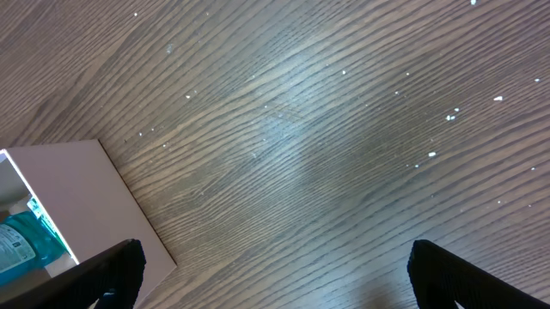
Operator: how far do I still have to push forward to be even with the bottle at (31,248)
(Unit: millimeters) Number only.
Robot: 179
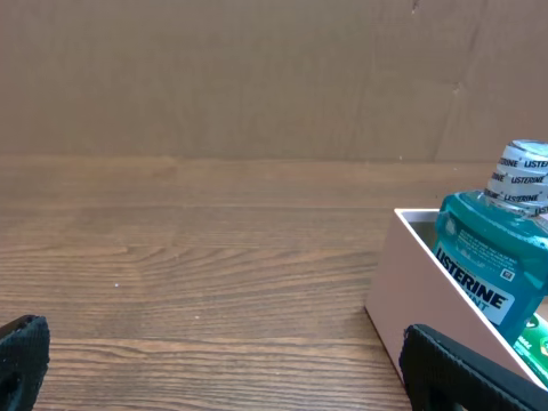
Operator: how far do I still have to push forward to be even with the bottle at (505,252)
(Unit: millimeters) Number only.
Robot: 104
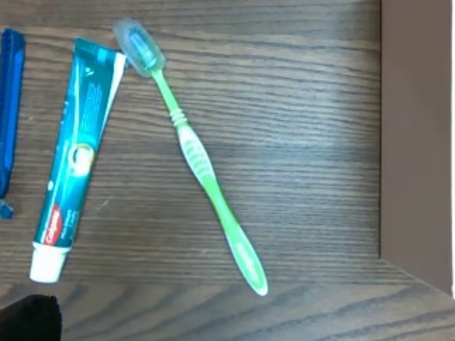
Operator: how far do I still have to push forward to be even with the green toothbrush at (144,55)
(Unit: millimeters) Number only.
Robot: 201
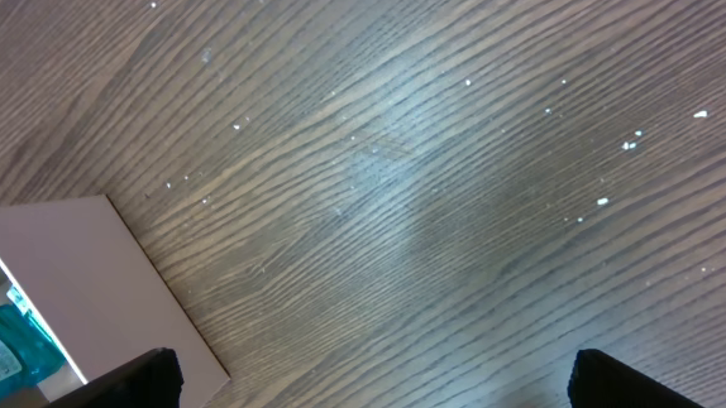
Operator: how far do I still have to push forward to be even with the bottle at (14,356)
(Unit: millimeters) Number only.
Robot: 181
